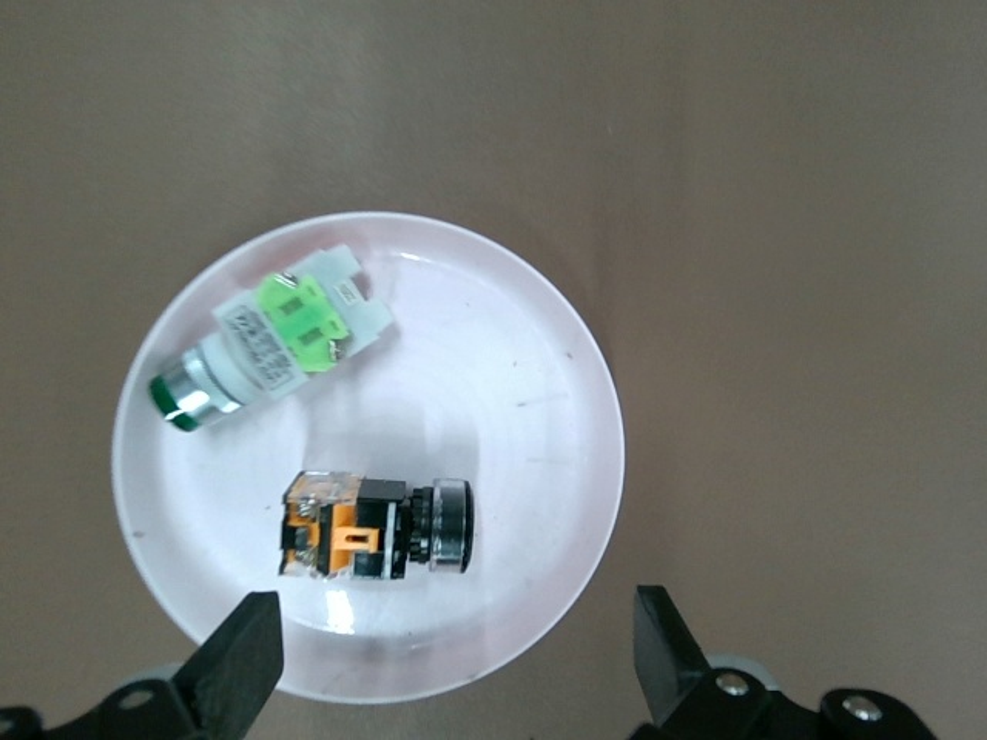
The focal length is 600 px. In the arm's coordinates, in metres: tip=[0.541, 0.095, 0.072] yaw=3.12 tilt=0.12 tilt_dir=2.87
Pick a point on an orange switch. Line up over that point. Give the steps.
Orange switch: at (370, 535)
Spot straight below the gripper: (454, 535)
Error right in the picture: about -0.029 m
Error up in the picture: about 0.003 m
Picture right, in the arm's axes = (cos(yaw), sin(yaw)) = (cos(3.12), sin(3.12)) = (-1.000, 0.022)
Picture up, in the arm's axes = (-sin(yaw), cos(yaw)) = (-0.022, -1.000)
Move = error right * picture right + error up * picture up = -0.029 * (-1.000, 0.022) + 0.003 * (-0.022, -1.000) = (0.029, -0.004) m
New position = tip + move = (0.541, 0.095) + (0.029, -0.004) = (0.570, 0.091) m
Length of the move = sqrt(0.029^2 + (-0.004)^2) = 0.029 m
Lined up to begin with (within 0.02 m)? 0.029 >= 0.02, so no
